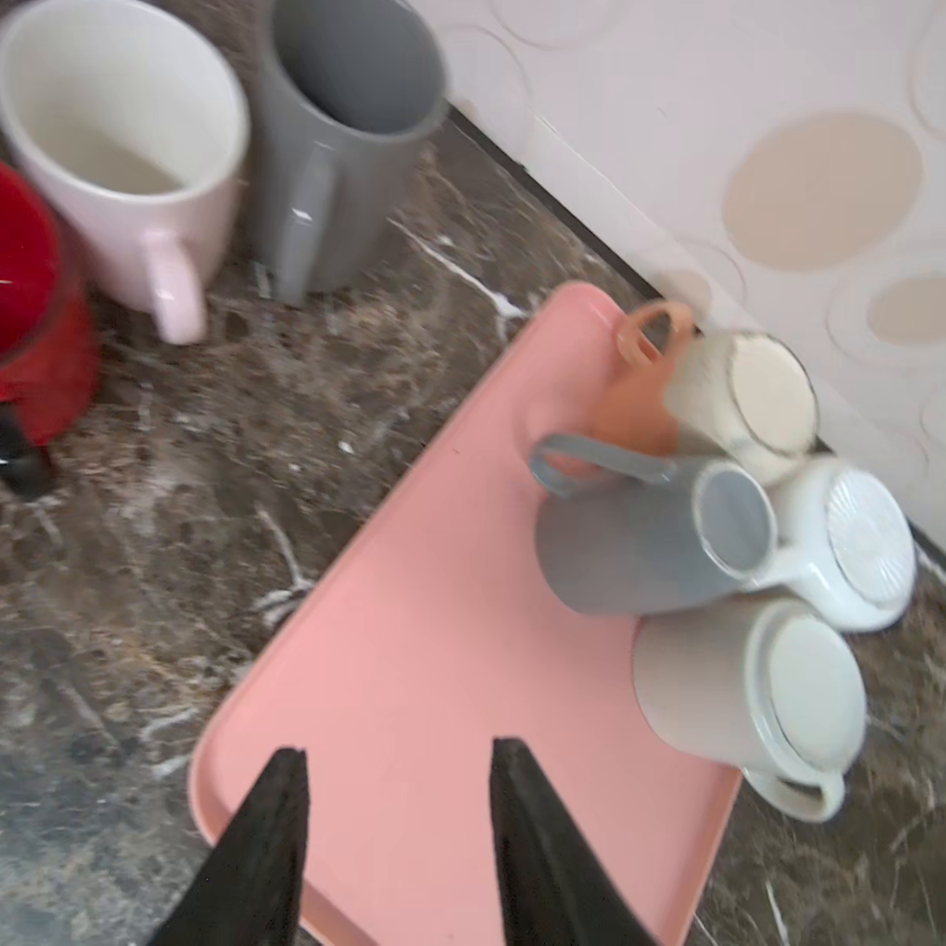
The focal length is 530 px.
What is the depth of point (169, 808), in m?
0.230
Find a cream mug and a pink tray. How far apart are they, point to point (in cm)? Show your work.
Cream mug: at (745, 675), depth ≈ 25.8 cm
Pink tray: at (430, 655), depth ≈ 28.4 cm
Gap across the image ≈ 15.3 cm
Depth gap = 28.4 - 25.8 = 2.6 cm
Total distance = sqrt(gap across the image^2 + depth gap^2) = sqrt(15.3^2 + 2.6^2) = 15.5 cm
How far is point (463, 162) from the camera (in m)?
0.377
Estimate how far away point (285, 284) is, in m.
0.237
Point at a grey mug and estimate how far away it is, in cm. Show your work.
Pixel: (656, 534)
Edges: (651, 613), (654, 457)
Size in the image = sqrt((654 - 651)^2 + (613 - 457)^2) = 156 px
Actual size ≈ 7.6 cm
Depth = focal length * actual size / size in the image = 530 * 7.6 / 156 = 25.8 cm
